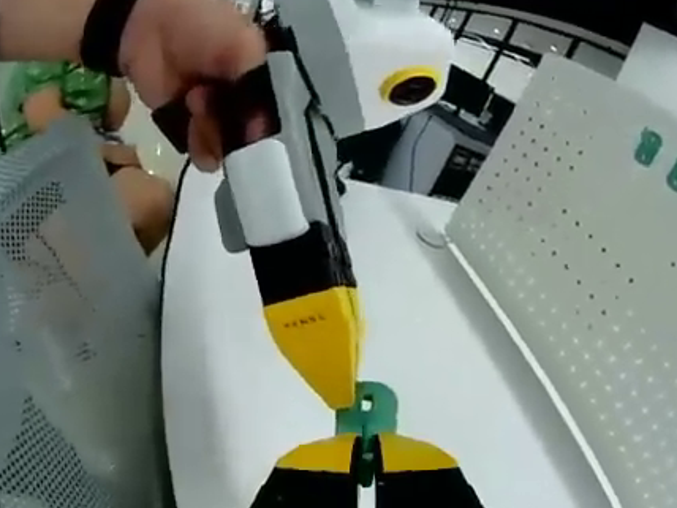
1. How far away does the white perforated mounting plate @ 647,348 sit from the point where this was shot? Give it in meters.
~0.234 m
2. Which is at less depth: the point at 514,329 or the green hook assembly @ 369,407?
The green hook assembly @ 369,407
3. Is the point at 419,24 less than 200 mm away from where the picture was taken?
Yes
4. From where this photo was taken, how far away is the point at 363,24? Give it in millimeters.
~106 mm
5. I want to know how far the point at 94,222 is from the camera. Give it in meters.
~0.189 m
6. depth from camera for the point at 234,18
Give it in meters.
~0.117 m
